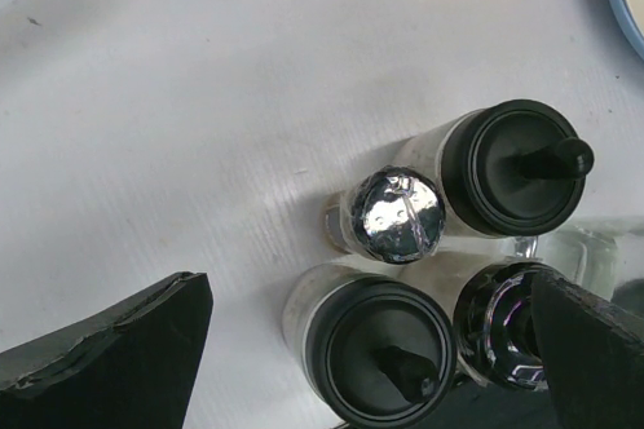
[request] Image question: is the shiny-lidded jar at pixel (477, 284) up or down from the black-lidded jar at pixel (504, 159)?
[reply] down
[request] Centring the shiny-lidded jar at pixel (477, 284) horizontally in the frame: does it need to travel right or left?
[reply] left
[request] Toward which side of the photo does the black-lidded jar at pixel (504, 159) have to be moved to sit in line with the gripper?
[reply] left
